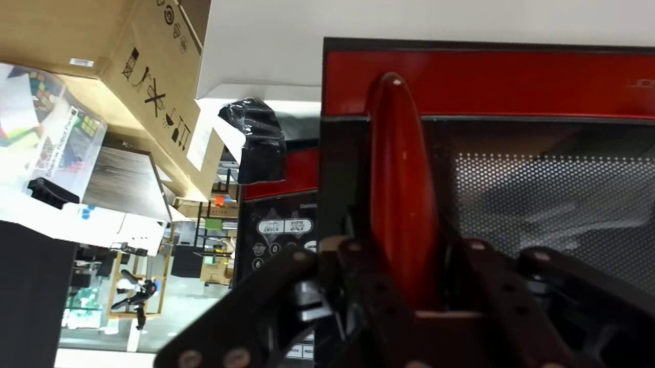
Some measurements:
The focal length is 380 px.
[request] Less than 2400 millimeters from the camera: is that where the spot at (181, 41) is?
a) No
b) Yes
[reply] b) Yes
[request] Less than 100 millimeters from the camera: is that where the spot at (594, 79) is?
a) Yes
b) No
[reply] b) No
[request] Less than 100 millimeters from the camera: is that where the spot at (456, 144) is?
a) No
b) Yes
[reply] a) No
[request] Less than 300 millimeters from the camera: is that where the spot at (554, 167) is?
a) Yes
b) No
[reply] a) Yes
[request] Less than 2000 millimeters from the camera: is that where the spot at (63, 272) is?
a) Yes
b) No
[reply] a) Yes
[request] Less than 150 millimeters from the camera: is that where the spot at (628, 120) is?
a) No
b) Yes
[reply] a) No
